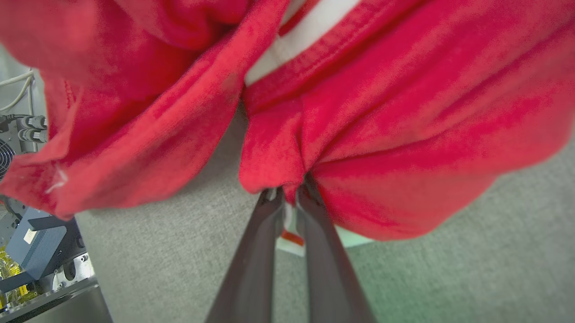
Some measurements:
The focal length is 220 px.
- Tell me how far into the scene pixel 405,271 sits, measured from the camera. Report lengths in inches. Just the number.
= 3
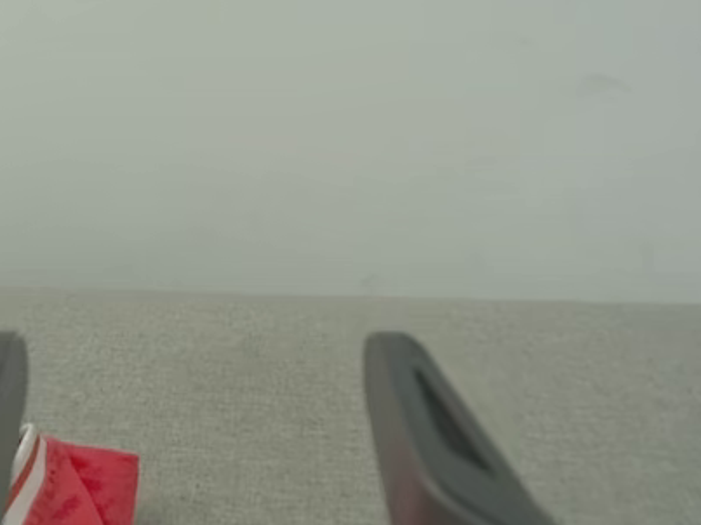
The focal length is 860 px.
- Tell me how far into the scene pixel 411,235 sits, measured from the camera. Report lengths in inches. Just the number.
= 26
